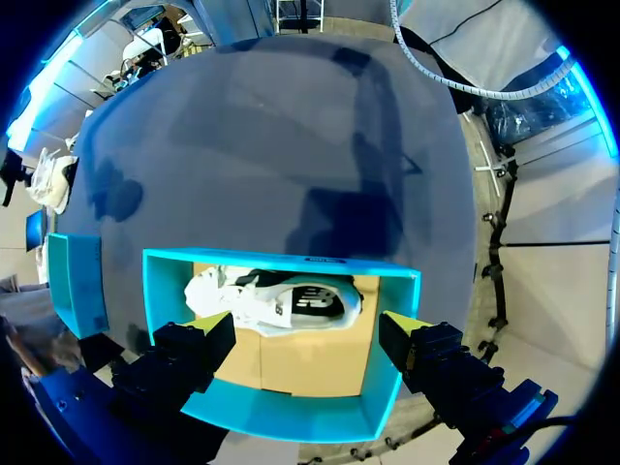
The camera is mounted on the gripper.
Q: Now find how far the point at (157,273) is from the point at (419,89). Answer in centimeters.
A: 68.3cm
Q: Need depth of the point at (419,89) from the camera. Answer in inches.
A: 14.3in
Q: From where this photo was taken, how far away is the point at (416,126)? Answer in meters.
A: 0.360m
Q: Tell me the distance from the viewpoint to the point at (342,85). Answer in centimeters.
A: 37.0cm
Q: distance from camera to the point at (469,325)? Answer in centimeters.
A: 106.7cm
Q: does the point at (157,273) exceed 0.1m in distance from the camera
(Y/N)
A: Y
